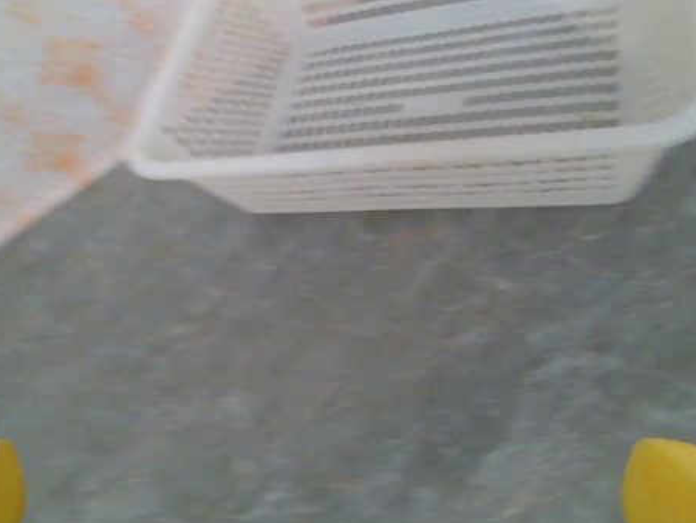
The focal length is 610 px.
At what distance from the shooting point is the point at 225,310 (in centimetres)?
43.5

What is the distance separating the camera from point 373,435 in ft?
1.15

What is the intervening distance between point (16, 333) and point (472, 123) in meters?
0.41

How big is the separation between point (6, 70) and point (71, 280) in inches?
7.35

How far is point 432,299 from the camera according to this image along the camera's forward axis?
1.253 ft

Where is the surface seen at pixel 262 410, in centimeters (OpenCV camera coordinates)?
(-5.5, 9.4, 38.4)

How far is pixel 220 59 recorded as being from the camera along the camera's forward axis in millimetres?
469

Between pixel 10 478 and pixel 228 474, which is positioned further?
pixel 228 474

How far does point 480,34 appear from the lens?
482mm

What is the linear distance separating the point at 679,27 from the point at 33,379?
1.637 feet

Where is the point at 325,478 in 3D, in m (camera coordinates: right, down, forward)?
(-0.013, 0.124, 0.348)

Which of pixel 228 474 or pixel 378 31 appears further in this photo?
pixel 378 31

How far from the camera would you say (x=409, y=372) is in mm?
363

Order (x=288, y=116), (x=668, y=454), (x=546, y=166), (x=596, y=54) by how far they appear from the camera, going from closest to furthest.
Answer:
(x=668, y=454)
(x=546, y=166)
(x=596, y=54)
(x=288, y=116)

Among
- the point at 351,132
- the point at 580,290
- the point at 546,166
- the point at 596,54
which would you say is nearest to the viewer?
the point at 546,166

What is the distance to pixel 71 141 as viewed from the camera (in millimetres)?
559

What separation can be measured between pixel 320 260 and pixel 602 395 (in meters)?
0.20

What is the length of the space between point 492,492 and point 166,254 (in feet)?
1.00

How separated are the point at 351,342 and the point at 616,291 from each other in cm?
15.7

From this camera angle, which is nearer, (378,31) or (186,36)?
(186,36)

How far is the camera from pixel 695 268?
336 millimetres

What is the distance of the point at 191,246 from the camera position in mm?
480

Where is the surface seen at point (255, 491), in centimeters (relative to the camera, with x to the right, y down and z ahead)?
(-5.5, 13.5, 35.8)
